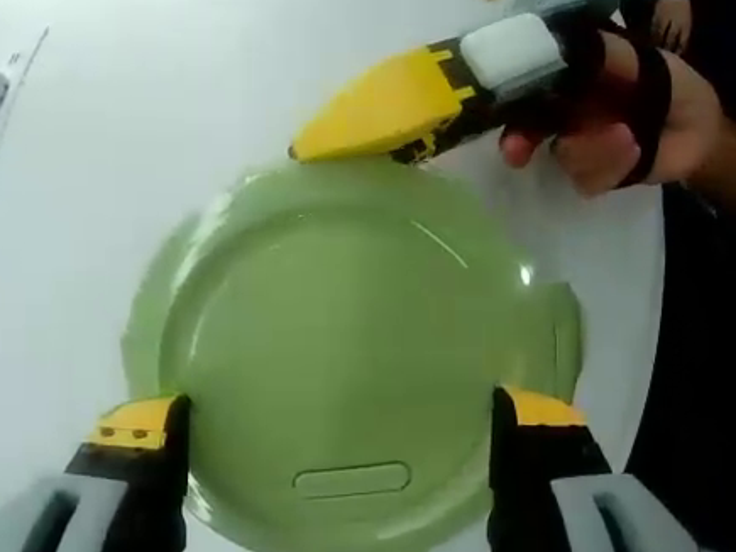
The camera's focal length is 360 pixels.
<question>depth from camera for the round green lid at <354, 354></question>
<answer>12 centimeters</answer>
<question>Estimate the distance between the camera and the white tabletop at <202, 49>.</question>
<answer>19 centimeters</answer>
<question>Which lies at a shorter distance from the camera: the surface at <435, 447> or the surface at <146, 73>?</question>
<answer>The surface at <435, 447></answer>
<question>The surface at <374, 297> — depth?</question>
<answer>12 centimeters</answer>
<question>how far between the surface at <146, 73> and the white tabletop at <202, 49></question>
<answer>4 centimeters</answer>
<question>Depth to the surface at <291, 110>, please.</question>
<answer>19 centimeters</answer>
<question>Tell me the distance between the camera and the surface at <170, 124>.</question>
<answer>18 centimeters</answer>
